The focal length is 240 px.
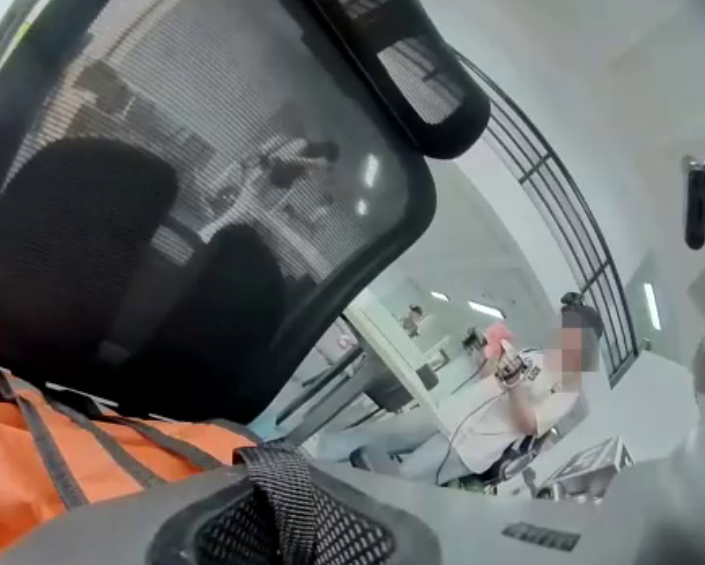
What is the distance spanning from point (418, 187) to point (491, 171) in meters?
2.773

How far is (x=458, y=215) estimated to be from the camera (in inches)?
130.57

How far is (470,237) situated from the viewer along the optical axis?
3438 mm

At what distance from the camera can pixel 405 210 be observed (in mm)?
363

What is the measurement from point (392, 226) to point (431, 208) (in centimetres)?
8.2

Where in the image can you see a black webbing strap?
(289, 502)

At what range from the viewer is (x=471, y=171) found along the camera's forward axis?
8.256ft

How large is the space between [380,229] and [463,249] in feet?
12.543

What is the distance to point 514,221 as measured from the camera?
2.558m

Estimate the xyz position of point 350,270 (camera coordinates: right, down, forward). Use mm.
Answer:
(-3, -16, 334)

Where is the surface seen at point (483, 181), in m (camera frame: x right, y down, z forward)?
(1.385, -1.084, 2.526)

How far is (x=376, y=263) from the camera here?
35.5 centimetres

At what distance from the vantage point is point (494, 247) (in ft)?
10.339

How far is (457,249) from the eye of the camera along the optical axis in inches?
154.59
